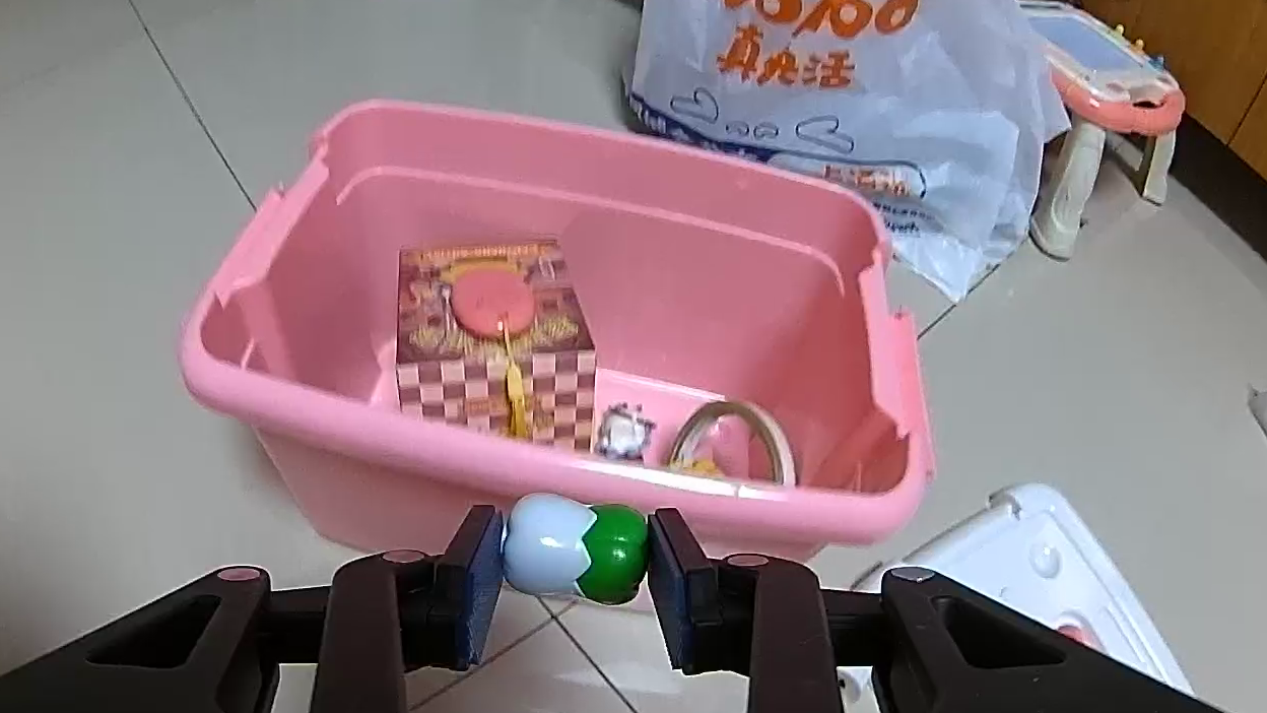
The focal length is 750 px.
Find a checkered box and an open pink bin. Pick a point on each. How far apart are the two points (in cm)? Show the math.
Checkered box: at (490, 353), depth: about 30.9 cm
Open pink bin: at (493, 451), depth: about 23.1 cm
Offset in the image plane: about 3.1 cm
Depth offset = 30.9 - 23.1 = 7.8 cm
Total distance = sqrt(offset in the image plane^2 + depth offset^2) = sqrt(3.1^2 + 7.8^2) = 8.4 cm
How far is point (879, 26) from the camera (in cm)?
47.9
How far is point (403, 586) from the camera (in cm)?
10.2
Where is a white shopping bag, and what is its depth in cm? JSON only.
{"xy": [839, 33], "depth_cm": 47.9}
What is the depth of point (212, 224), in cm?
51.5
